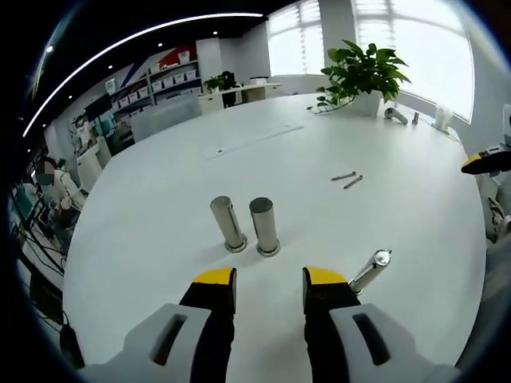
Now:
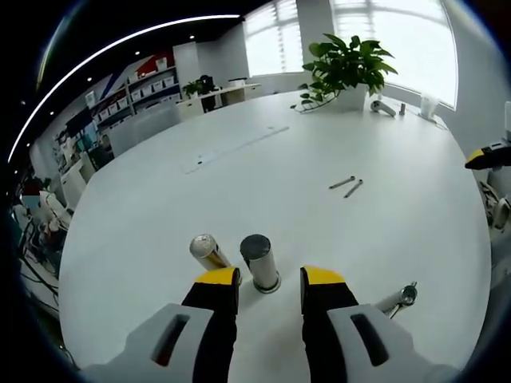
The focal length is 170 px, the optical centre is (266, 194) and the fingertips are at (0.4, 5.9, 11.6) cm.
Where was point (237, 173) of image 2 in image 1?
[252, 162]
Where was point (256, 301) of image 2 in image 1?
[257, 262]
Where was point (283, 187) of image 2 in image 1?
[292, 177]
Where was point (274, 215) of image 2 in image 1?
[280, 196]
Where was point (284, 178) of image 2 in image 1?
[294, 169]
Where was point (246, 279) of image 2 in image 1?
[251, 244]
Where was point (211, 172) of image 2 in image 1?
[228, 161]
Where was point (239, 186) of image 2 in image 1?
[253, 172]
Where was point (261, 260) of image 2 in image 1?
[263, 216]
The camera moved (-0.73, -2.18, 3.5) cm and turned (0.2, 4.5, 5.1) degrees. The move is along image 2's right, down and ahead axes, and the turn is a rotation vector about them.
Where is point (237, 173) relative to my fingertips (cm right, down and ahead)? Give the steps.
In image 1: (252, 162)
Lens distortion: small
Without the rotation = (252, 162) rotated by (-0.2, -4.5, -5.1) degrees = (236, 164)
Parallax in y = 164 − 173 = -9 px, too small to triangulate
Estimated depth ≈ 28.6 cm
Right of the camera = (x − centre x) × depth / focal length = (237 − 266) × 28.6 / 170 = -4.9 cm
Down from the camera = (y − centre y) × depth / focal length = (173 − 194) × 28.6 / 170 = -3.5 cm
Offset = (right, down, depth) − fingertips = (-4.9, -3.5, 28.6) − (0.4, 5.9, 11.6) = (-5.3, -9.4, 17.0) cm
Would closing now pinch that exact spot? no
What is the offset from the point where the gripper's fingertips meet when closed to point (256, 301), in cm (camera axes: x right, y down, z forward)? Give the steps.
In image 1: (257, 262)
Lens distortion: too large to triangulate
Estimated depth ≈ 12.8 cm
Right of the camera ≈ -0.9 cm
Down from the camera ≈ 9.4 cm
Offset = (right, down, depth) − fingertips = (-0.9, 9.4, 12.8) − (0.4, 5.9, 11.6) = (-1.3, 3.5, 1.2) cm
Would closing now pinch that exact spot? no
